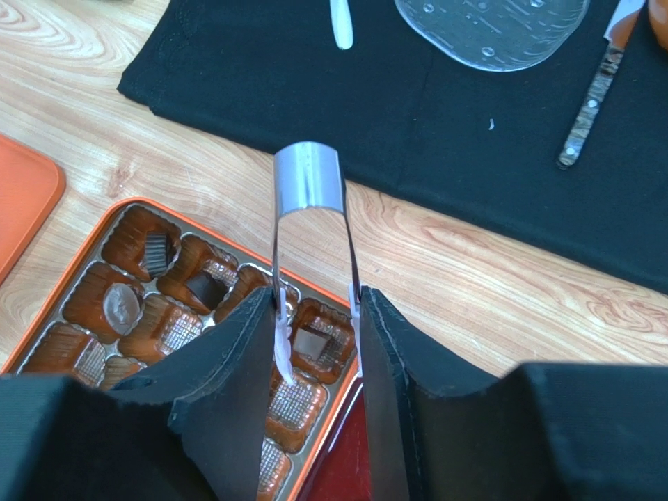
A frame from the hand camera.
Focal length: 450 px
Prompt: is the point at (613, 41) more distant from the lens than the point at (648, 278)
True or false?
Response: true

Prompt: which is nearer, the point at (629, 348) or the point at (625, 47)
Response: the point at (629, 348)

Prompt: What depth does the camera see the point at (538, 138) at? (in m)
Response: 0.349 meters

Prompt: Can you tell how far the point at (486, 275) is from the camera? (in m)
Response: 0.330 meters

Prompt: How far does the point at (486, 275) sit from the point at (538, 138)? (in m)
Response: 0.115 meters

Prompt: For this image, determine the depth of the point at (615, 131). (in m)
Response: 0.352 meters

